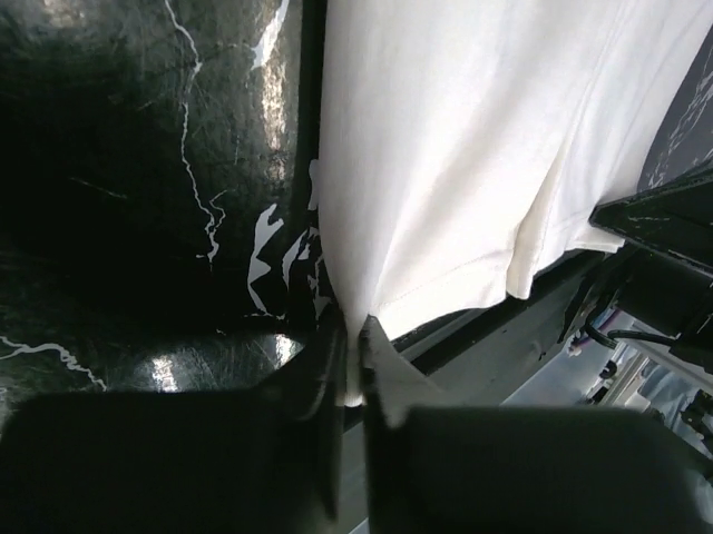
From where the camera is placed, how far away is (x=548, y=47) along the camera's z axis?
0.149 meters

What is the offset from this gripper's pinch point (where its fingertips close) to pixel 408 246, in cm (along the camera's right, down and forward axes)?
(1.9, -2.8, 0.4)

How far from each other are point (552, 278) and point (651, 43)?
0.510ft

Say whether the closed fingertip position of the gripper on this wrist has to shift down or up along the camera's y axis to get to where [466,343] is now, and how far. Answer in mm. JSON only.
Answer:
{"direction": "down", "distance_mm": 23}

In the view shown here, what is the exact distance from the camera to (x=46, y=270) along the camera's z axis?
8.1cm

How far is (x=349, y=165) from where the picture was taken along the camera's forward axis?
0.372ft

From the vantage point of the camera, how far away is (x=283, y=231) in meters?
0.115

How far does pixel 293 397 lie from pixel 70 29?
0.069 meters

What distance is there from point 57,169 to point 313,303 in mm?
80

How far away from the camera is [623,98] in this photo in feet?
0.686

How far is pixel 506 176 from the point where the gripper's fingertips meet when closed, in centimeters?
8.8

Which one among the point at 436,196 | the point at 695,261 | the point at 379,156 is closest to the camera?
the point at 379,156

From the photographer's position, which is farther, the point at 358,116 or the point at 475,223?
the point at 475,223

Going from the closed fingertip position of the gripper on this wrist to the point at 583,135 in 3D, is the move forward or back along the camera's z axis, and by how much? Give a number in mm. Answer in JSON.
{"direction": "forward", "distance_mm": 51}

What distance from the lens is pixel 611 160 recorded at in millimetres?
238

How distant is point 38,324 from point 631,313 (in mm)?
446

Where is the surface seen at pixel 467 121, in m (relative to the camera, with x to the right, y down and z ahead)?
(0.035, -0.049, 0.141)

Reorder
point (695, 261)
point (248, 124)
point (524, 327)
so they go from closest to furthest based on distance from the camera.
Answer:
point (248, 124) < point (695, 261) < point (524, 327)

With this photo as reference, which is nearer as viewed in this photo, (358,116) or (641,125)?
(358,116)

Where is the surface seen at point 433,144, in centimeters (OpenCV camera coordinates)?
(2.4, -4.0, 13.5)

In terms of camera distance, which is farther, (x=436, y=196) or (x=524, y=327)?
(x=524, y=327)

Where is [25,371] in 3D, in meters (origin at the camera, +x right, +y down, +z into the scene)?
(-0.069, 0.021, 0.088)

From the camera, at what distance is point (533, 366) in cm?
38.0

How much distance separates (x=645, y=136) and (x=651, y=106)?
0.068ft

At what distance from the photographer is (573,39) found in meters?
0.156

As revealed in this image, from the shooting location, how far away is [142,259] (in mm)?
93

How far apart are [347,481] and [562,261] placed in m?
0.212
